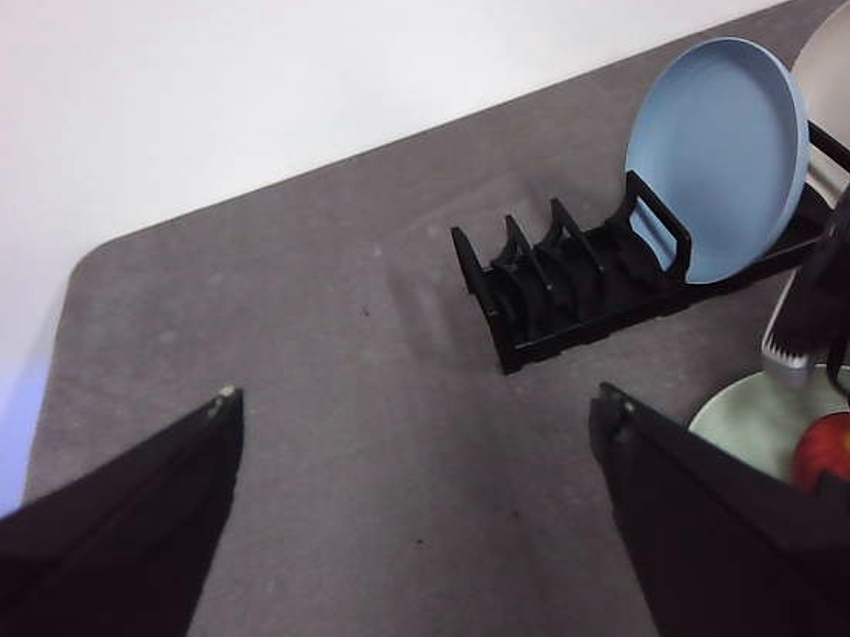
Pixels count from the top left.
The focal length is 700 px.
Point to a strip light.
I'd need a view that shows the strip light, and this one doesn't.
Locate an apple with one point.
(839,449)
